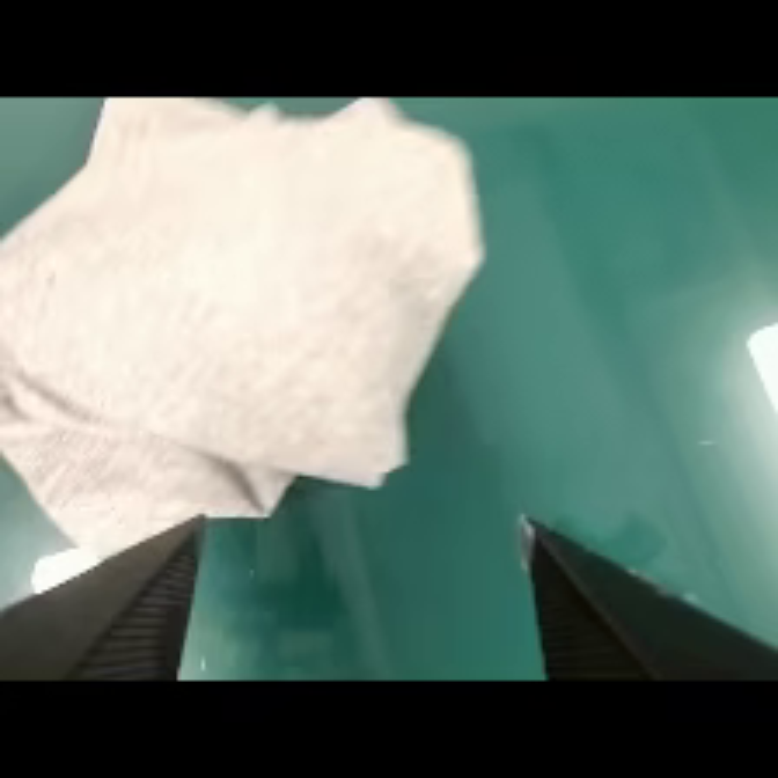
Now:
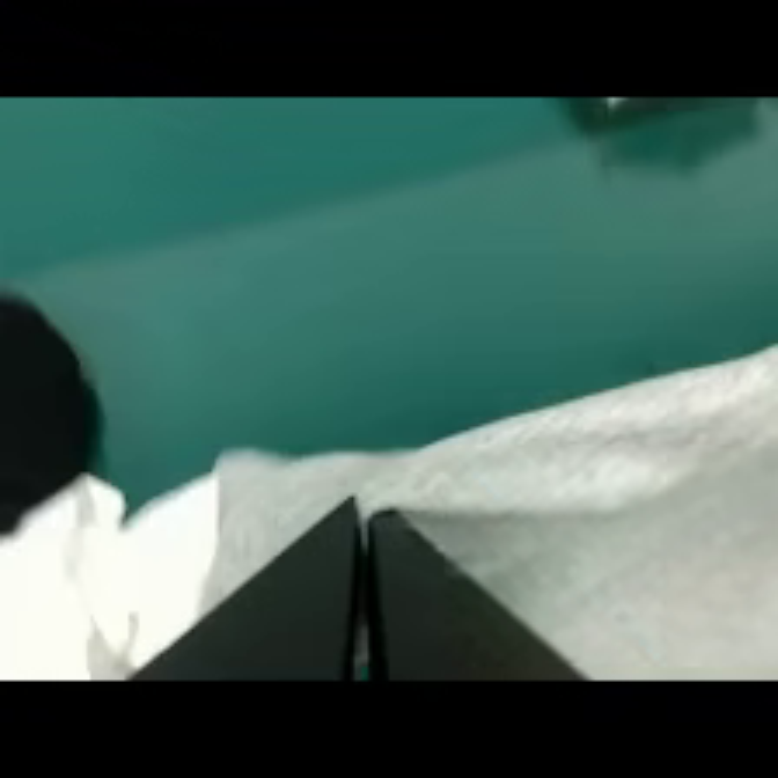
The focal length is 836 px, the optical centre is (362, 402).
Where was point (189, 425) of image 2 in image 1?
out of view
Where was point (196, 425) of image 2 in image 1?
out of view
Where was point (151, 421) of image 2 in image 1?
out of view
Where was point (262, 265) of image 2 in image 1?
out of view
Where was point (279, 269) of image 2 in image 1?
out of view
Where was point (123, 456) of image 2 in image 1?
out of view
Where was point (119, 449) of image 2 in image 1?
out of view
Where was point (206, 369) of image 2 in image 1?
out of view
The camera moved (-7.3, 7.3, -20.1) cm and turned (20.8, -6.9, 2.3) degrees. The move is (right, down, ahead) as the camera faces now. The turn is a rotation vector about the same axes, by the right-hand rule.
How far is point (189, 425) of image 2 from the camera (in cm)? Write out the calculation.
Same point in image 1: out of view, so can't triangulate
Depth ≈ 60.4 cm
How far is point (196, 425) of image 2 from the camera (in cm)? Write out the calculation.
Same point in image 1: out of view, so can't triangulate
Depth ≈ 60.4 cm
